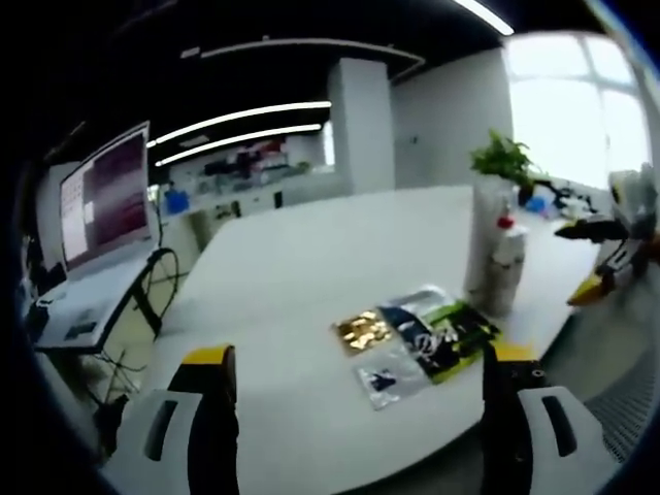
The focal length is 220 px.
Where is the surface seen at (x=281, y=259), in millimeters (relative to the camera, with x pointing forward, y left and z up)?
(500, 167, -13)

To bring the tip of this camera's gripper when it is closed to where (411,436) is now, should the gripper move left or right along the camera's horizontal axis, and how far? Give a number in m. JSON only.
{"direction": "right", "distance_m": 0.055}

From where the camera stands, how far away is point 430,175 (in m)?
2.86

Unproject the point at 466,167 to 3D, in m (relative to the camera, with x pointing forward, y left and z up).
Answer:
(2.277, -1.409, 1.057)

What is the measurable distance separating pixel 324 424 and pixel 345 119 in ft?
9.44

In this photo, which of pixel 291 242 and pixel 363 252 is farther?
pixel 291 242

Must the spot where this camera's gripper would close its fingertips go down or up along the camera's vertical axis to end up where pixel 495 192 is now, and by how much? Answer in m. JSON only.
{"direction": "up", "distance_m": 0.127}

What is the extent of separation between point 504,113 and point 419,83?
144.5cm

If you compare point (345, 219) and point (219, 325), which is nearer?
point (219, 325)

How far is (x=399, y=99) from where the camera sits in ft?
9.25

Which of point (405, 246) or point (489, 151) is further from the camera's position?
point (489, 151)

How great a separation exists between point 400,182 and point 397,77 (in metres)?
1.83

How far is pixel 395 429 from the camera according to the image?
14.5cm

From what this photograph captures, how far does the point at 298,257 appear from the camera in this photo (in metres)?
0.51

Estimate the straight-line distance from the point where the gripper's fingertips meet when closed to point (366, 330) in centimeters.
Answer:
15.7

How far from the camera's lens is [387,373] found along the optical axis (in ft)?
0.67

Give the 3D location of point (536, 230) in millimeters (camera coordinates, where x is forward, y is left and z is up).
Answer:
(542, -625, 79)

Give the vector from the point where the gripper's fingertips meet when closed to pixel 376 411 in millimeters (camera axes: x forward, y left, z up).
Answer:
(41, -26, -97)

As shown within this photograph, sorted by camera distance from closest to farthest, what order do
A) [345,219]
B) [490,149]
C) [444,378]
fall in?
[444,378] → [345,219] → [490,149]

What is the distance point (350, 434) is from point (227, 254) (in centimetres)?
58.0

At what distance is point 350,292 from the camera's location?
35.7cm

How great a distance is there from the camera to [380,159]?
2749 mm

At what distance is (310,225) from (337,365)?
58.4 centimetres

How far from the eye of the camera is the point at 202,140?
147.87 inches

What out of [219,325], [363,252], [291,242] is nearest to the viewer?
[219,325]

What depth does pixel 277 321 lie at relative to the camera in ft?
0.98

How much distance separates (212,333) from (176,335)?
0.08 m
